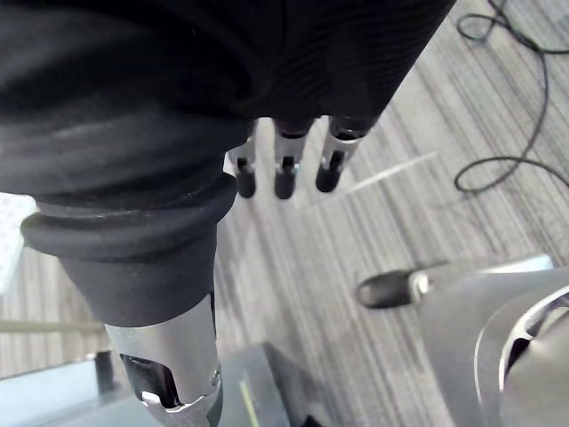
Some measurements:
Question: Can you measure the point at column 233, row 310 to the point at column 43, row 88 (centimetres)? Leave out the unit.
Answer: 72.6

Question: Tell me the distance from the viewpoint to the point at column 509, row 167. Give it in centimetres. Leave out the unit.
Answer: 50.7

Question: farther from camera: the point at column 466, row 253 or the point at column 233, row 310?
Answer: point at column 233, row 310

Question: From the camera, how far is the point at column 300, row 88 (centimetres)? Leave out the unit.
Answer: 6.6

Question: Work out how far the point at column 300, row 131 is from the camera's viewpoint. Give it in centimetres. Leave out the unit.
Answer: 11.8

